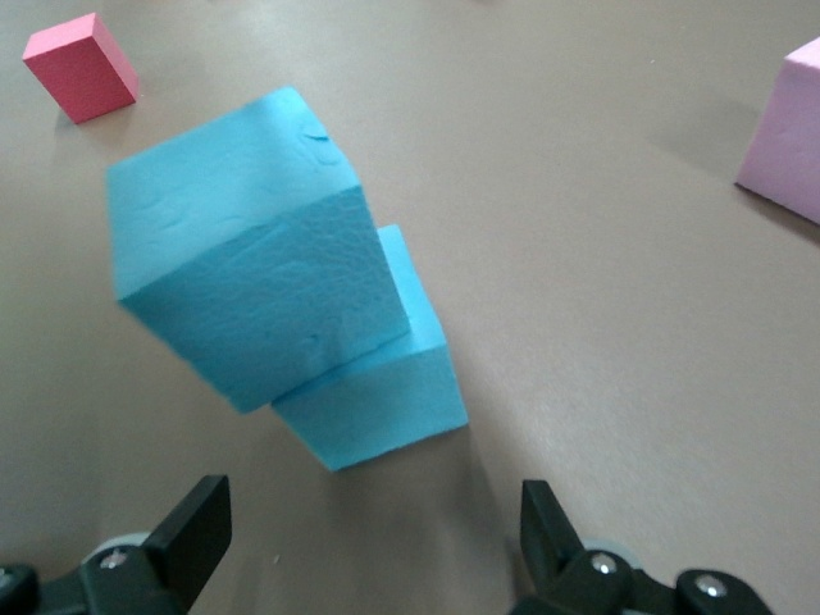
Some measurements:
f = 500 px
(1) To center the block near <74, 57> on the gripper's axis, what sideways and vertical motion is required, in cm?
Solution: left by 26.2 cm; up by 23.6 cm
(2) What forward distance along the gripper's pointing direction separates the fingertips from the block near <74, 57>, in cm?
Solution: 26.8 cm
